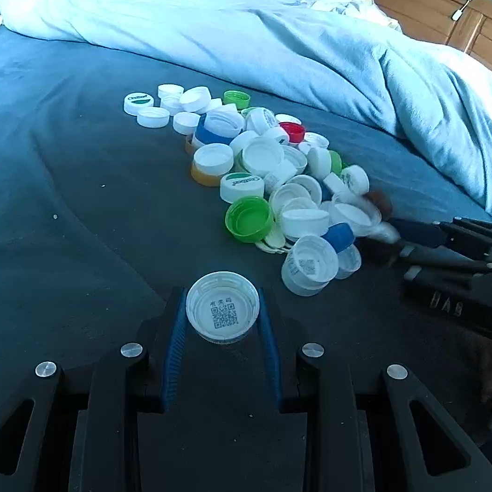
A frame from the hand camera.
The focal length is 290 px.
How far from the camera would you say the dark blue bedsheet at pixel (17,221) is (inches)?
approximately 5.9 in
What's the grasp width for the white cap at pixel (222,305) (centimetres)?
approximately 2.9 cm
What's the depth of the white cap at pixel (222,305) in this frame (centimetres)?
approximately 11.1 cm
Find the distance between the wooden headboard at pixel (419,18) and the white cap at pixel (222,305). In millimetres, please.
approximately 1332 mm
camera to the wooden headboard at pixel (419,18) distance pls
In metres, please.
approximately 0.718 m
